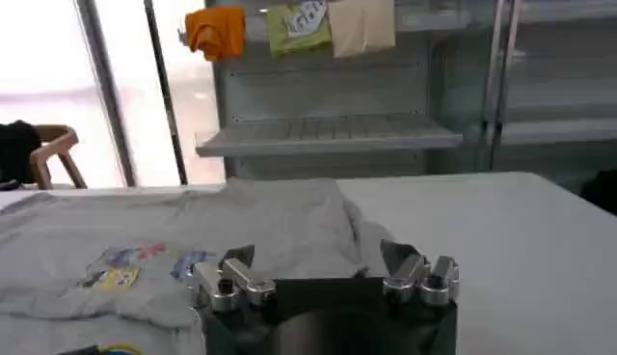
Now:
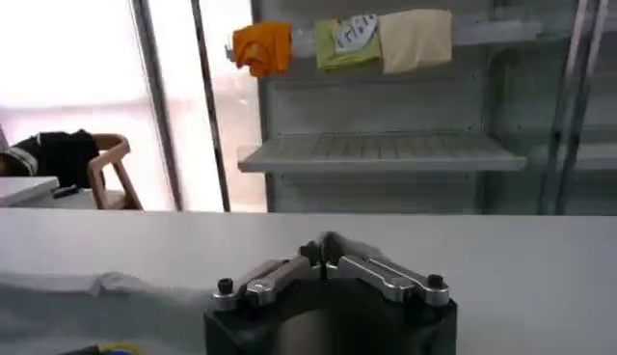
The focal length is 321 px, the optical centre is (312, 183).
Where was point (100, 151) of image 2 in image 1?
[44, 143]
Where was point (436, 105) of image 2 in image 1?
[385, 90]
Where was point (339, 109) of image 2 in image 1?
[295, 95]
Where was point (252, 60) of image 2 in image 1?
[206, 43]
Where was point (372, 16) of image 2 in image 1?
[321, 3]
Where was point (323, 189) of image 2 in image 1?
[282, 173]
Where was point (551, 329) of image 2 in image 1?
[459, 249]
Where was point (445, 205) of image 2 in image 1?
hidden
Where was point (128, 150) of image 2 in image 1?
[76, 141]
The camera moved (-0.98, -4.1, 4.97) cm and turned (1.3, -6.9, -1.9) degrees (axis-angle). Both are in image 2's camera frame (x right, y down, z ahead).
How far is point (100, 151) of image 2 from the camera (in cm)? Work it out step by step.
In image 1: (44, 143)
Lens distortion: small
Corrected for the turn = (44, 143) rotated by (-1.3, 6.9, 1.9) degrees = (106, 146)
Parallax in x = 106 − 100 = 6 px, too small to triangulate
Depth by eye ≈ 176.3 cm
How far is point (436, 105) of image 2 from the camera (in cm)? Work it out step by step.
In image 1: (385, 90)
Lens distortion: small
Corrected for the turn = (385, 90) rotated by (-1.3, 6.9, 1.9) degrees = (429, 98)
Parallax in x = 429 − 436 = -7 px, too small to triangulate
Depth by eye ≈ 128.5 cm
